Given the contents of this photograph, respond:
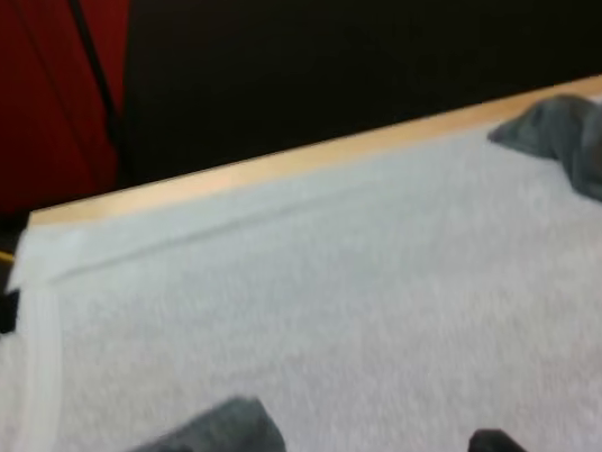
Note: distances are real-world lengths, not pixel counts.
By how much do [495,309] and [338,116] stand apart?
88.9 centimetres

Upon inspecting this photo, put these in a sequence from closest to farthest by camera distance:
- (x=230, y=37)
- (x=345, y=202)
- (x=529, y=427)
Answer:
(x=529, y=427), (x=345, y=202), (x=230, y=37)

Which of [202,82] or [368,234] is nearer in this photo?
[368,234]

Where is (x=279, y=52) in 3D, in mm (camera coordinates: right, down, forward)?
(-39, -310, 1223)

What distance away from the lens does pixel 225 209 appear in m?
0.564

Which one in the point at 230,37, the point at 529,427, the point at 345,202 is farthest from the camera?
the point at 230,37

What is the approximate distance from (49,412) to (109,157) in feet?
2.988

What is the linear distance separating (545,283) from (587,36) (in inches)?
38.17

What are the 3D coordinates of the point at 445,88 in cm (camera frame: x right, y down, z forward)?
(27.2, -26.0, 129.4)

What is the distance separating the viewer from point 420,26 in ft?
4.021

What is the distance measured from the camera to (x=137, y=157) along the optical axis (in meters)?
1.311

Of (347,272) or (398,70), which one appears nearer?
(347,272)

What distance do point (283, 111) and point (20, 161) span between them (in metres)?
0.503

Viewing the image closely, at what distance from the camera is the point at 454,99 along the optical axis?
131.0 centimetres

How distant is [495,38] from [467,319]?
0.930 meters

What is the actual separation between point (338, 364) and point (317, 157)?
0.209 meters

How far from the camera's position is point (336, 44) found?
1.226m

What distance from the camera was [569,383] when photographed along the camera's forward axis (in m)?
0.405

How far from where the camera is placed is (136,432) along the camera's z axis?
431 millimetres

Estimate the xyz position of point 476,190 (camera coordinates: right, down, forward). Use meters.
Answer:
(0.138, -0.028, 0.540)

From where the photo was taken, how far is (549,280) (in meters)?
0.467

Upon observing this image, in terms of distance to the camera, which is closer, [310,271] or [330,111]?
[310,271]

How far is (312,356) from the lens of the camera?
452 millimetres
